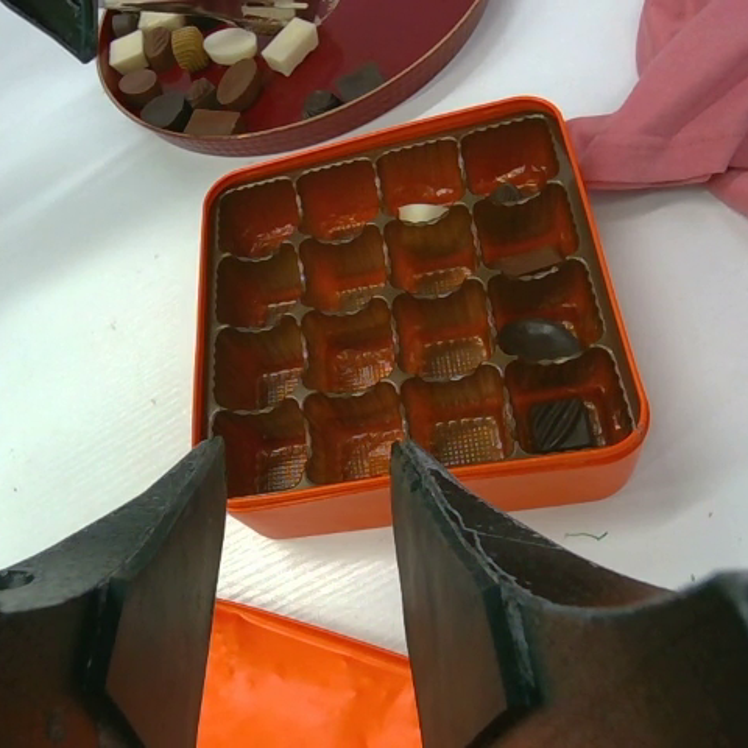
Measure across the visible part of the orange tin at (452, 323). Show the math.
Real span ≈ 18.4 cm
Endpoints: (196, 388), (611, 284)
Span in the image = √((611 - 196)² + (388 - 284)²) = 428 px
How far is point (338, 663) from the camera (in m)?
0.288
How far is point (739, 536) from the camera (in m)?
0.267
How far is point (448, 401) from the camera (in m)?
0.303
